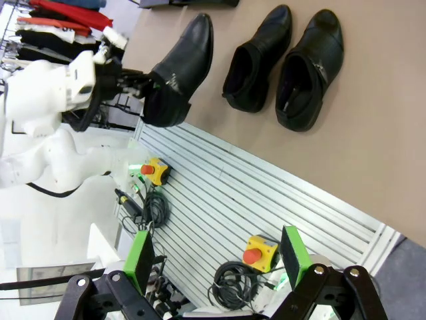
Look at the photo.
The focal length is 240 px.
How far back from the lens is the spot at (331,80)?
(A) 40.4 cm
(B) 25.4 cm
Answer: A
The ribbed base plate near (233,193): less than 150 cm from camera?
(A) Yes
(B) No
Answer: A
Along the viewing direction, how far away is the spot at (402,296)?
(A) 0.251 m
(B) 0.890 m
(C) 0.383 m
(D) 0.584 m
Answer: B
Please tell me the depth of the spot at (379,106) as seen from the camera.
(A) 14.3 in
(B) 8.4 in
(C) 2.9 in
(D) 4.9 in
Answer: A
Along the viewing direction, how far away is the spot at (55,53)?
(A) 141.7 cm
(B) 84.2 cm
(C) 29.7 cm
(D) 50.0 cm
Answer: A
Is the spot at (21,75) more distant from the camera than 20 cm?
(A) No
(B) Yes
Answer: B
